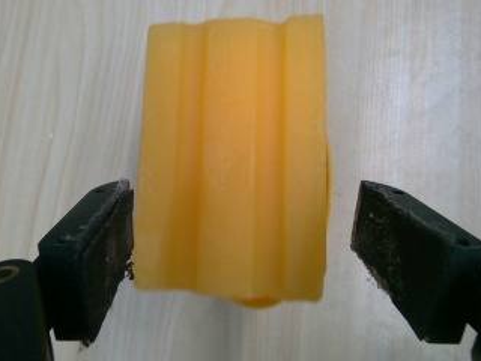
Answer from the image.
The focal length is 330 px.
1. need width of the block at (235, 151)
7.0 centimetres, roughly.
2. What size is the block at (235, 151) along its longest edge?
close to 10.5 centimetres
